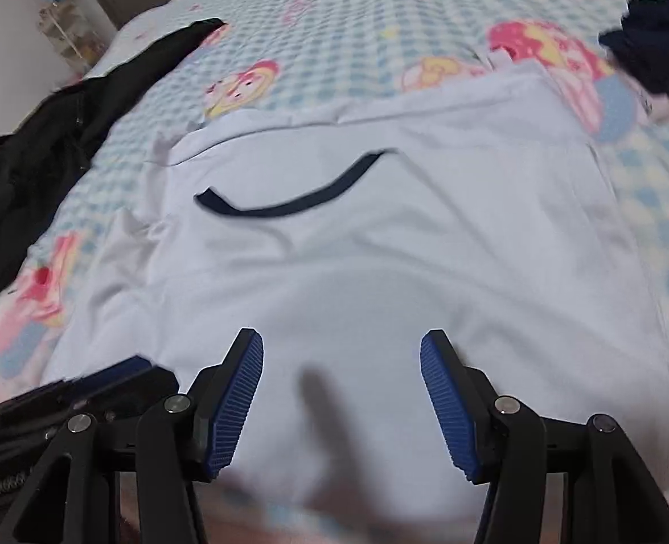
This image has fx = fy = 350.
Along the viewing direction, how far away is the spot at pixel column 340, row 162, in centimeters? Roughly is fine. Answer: Approximately 23 cm
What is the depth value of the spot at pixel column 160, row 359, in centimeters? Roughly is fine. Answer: Approximately 19 cm
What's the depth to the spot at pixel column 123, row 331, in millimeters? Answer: Approximately 212 mm
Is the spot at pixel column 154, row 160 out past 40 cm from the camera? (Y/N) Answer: N
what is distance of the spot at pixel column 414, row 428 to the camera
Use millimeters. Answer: Approximately 134 mm
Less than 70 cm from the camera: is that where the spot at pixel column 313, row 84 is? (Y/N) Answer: Y
